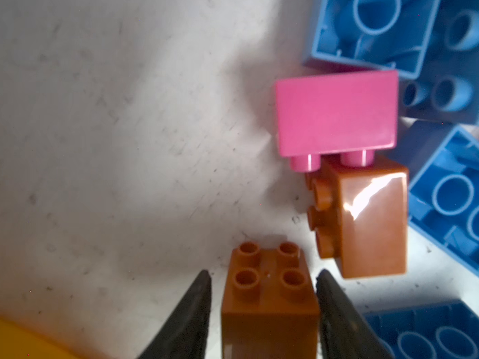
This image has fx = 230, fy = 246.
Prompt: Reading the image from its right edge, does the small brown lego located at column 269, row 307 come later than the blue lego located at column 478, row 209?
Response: Yes.

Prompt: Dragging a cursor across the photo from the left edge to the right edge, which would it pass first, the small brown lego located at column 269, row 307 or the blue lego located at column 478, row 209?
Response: The small brown lego.

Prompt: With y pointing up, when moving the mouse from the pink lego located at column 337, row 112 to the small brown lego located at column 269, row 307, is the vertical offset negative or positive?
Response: Negative.

